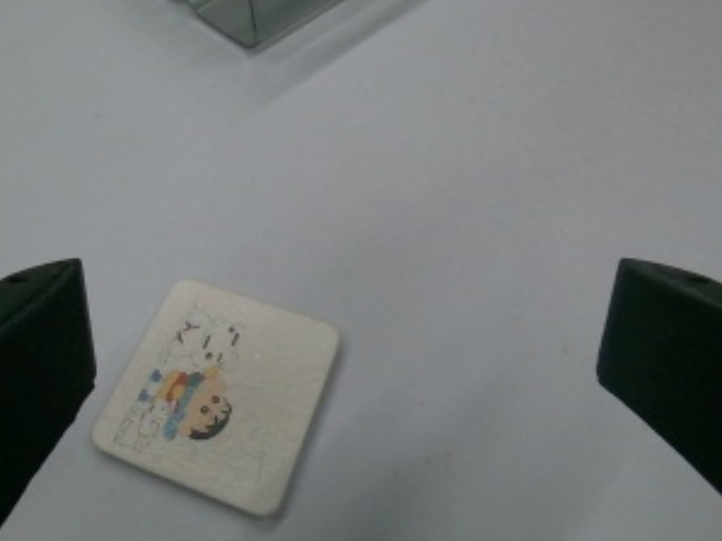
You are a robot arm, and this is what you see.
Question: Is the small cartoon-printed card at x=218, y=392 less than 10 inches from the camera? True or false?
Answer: True

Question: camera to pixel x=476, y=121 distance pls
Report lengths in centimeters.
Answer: 21.1 centimeters

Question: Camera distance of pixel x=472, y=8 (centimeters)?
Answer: 24.8 centimeters

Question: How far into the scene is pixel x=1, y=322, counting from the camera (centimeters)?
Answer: 6.4 centimeters

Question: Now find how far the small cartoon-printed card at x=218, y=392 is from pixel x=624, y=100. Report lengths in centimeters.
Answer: 19.0 centimeters

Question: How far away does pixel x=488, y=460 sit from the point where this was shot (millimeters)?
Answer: 146 millimeters

